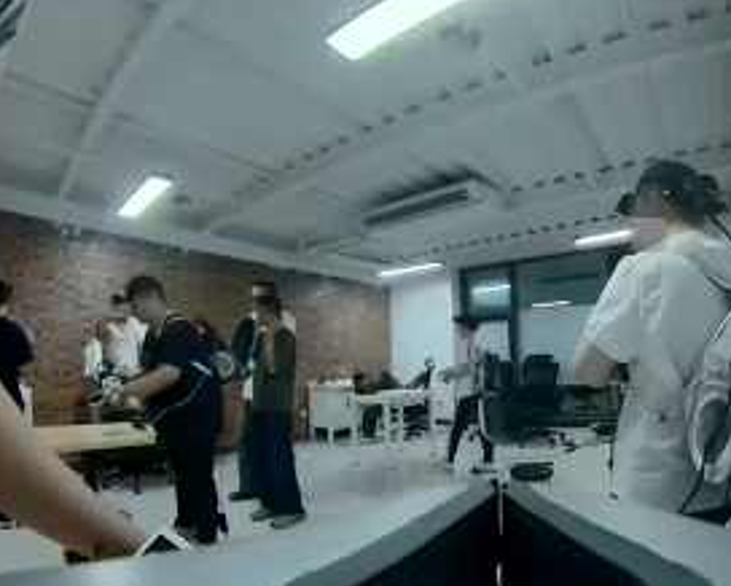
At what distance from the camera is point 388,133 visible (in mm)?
2949

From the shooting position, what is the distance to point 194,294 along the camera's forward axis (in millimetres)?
4672

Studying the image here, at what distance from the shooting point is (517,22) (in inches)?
72.17

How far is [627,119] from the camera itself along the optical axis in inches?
96.57

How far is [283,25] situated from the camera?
6.666 feet

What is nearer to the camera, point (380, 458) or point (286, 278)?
point (380, 458)

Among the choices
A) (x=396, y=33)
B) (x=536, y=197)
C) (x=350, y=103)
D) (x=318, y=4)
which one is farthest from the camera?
(x=536, y=197)

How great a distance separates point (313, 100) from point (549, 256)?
3063mm

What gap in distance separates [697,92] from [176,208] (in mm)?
4944

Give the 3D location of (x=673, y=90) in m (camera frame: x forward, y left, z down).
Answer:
(2.029, -1.992, -1.421)

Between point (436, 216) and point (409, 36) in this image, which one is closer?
point (409, 36)

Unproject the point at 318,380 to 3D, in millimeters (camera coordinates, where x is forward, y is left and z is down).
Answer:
(5014, 583, 1043)

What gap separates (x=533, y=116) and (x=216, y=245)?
375.3 centimetres

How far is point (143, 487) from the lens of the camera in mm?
3348

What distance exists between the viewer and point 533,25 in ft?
6.004

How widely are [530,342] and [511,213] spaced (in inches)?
59.78

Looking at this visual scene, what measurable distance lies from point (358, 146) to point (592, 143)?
1.922 metres

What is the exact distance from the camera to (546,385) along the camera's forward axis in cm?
436.1

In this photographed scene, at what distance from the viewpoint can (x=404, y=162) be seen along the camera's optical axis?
3.463m

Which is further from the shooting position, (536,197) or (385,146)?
(536,197)

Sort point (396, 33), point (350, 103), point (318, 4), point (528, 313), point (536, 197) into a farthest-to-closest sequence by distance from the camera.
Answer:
point (528, 313)
point (536, 197)
point (350, 103)
point (318, 4)
point (396, 33)

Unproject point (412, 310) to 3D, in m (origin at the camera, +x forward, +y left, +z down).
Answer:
(4.658, -0.525, 0.202)

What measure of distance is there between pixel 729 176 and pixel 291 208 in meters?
4.406
